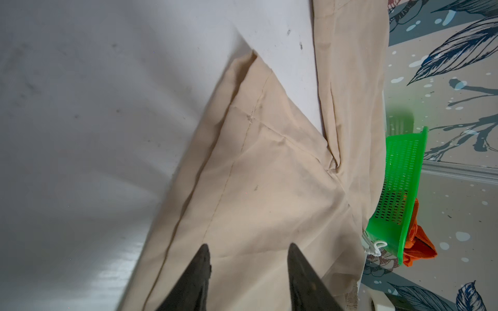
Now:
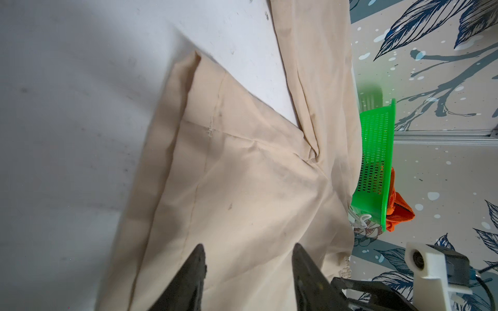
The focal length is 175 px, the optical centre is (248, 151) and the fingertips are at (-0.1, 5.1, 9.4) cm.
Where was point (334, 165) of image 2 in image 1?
[353, 182]
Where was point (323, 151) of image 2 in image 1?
[344, 162]
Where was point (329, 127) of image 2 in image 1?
[353, 141]
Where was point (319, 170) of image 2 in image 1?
[337, 182]
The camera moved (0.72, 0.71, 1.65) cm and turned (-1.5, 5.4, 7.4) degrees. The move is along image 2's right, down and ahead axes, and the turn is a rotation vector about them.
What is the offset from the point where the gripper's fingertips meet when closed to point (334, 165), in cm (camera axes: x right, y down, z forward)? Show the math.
In image 1: (353, 182)
Lens distortion: small
Without the rotation = (353, 182) rotated by (1.5, -5.4, -7.4) degrees = (334, 164)
Parallax in y = 164 - 165 = -1 px, too small to triangulate
Depth ≈ 30.7 cm
Right of the camera ≈ 15.1 cm
Down from the camera ≈ 2.3 cm
From the fingertips = (right, down, depth) - fingertips = (15.1, 2.3, 30.7) - (-0.1, 5.1, 9.4) = (15.2, -2.8, 21.3) cm
Is that point where the fingertips would close? no
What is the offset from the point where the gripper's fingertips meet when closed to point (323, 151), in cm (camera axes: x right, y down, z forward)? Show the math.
In image 1: (344, 162)
Lens distortion: small
Without the rotation = (344, 162) rotated by (1.5, -5.4, -7.4) degrees = (324, 146)
Parallax in y = 146 - 151 = -5 px, too small to triangulate
Depth ≈ 23.7 cm
Right of the camera = (x - centre x) × depth / focal length = (323 - 248) × 23.7 / 175 = 10.2 cm
Down from the camera = (y - centre y) × depth / focal length = (151 - 151) × 23.7 / 175 = 0.0 cm
From the fingertips = (right, down, depth) - fingertips = (10.2, 0.0, 23.7) - (-0.1, 5.1, 9.4) = (10.3, -5.1, 14.3) cm
Is that point where the fingertips would close? no
